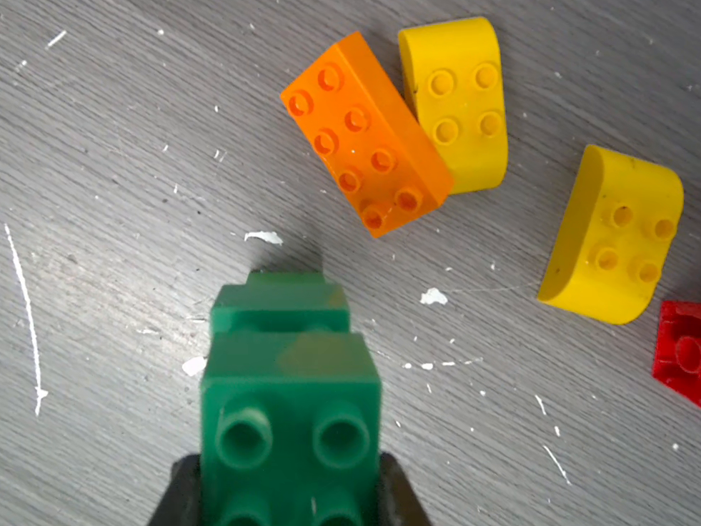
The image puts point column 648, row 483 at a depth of 24cm.
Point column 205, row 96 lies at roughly 18cm from the camera.
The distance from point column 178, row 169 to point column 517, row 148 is 14cm.
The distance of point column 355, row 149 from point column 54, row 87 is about 12cm.
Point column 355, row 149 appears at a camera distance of 17cm.
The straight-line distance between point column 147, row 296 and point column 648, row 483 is 23cm.
